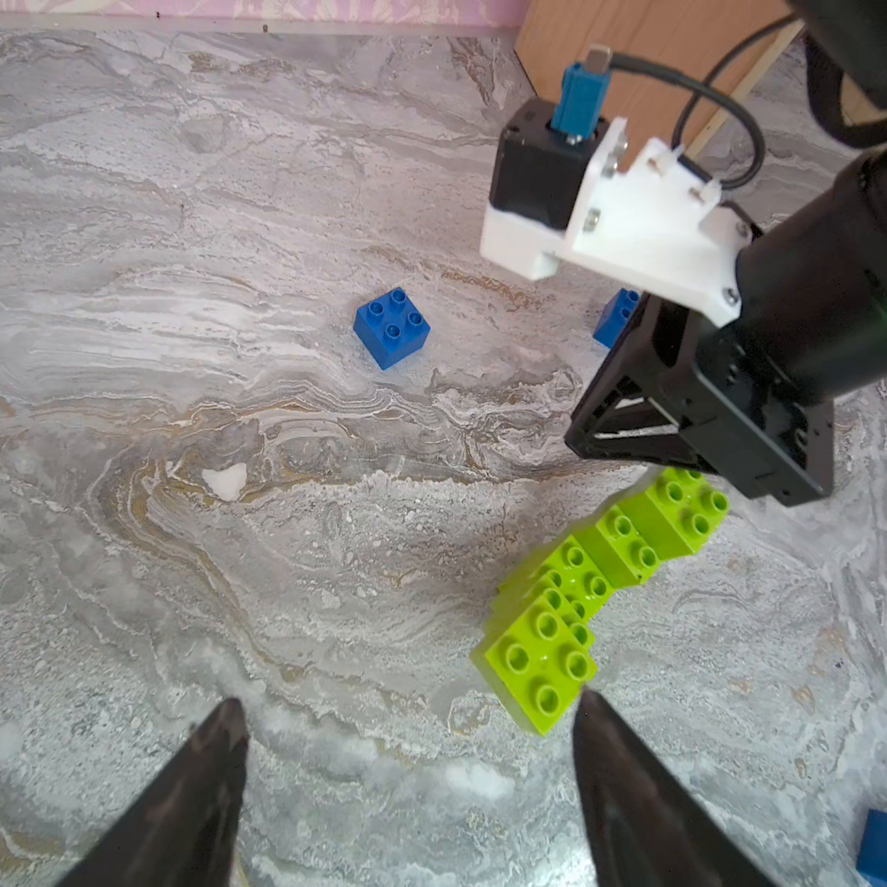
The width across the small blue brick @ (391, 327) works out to 4 cm.
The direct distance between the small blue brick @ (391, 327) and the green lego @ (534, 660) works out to 18 cm.
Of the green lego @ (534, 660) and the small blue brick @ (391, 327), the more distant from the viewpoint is the small blue brick.
